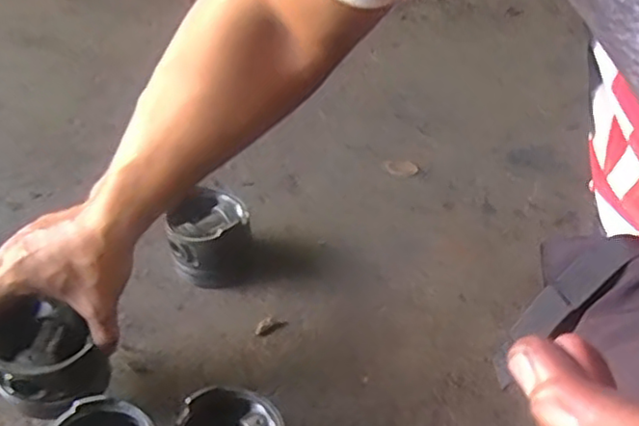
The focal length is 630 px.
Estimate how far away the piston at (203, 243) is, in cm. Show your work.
Opposite edges: (206, 186), (206, 288)
True size ~ 12.1 cm
Size in the image = 288 - 186 = 102 px
Distance = focal length * true size / size in the image = 630 * 12.1 / 102 = 74.7 cm
